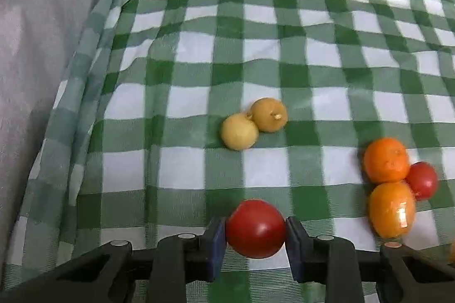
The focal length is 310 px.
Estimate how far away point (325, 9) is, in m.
0.32
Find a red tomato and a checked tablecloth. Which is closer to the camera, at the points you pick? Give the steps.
Red tomato: at (255, 229), depth ≈ 13.9 cm
Checked tablecloth: at (349, 58), depth ≈ 28.3 cm
Comparison: 13.9 < 28.3
Answer: red tomato
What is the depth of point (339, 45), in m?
0.29
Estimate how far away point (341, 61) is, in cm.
28.1
